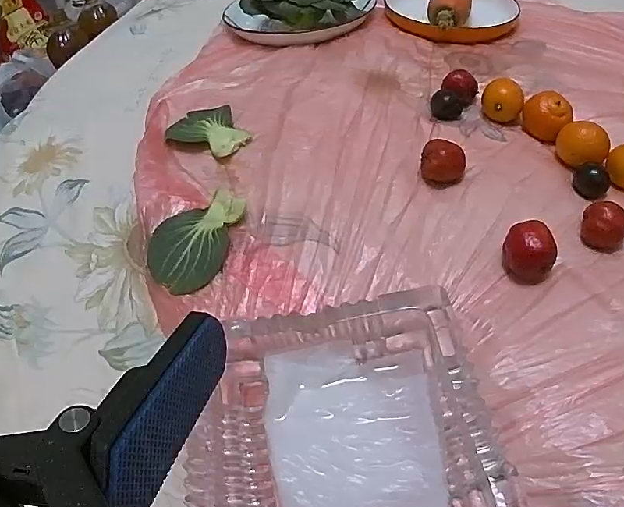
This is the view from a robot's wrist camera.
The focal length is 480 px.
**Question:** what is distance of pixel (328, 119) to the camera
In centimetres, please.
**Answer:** 38.4 cm or so.

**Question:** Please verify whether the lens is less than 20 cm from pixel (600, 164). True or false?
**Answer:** false

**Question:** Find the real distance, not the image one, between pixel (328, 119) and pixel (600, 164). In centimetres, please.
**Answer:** It comes to 22.2 cm.

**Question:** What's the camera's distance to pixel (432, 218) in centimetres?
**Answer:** Close to 31.5 cm.

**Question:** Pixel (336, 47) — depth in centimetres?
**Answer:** Approximately 47.3 cm.

